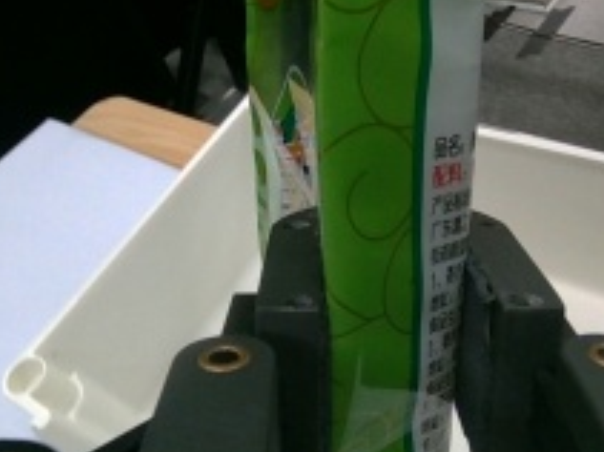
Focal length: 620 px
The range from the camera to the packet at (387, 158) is 7.0 centimetres.
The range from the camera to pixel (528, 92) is 141.2 centimetres.
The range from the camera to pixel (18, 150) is 51.3 centimetres.
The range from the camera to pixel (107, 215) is 43.2 centimetres.
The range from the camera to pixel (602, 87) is 135.3 centimetres.
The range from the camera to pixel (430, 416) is 8.5 centimetres.
